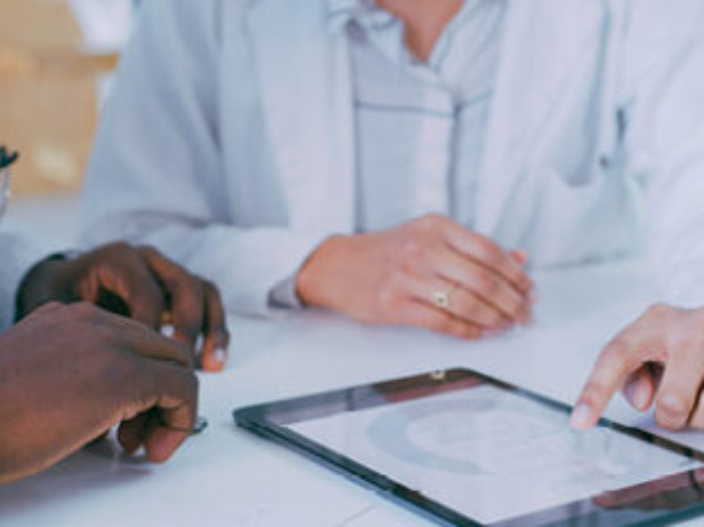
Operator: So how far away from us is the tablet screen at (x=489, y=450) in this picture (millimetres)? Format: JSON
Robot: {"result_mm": 903}
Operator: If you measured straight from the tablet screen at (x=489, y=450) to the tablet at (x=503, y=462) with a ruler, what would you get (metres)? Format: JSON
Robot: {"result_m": 0.018}
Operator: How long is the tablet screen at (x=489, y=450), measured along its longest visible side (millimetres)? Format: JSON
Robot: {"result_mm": 221}
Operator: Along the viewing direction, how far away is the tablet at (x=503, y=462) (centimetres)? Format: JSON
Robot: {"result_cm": 88.6}
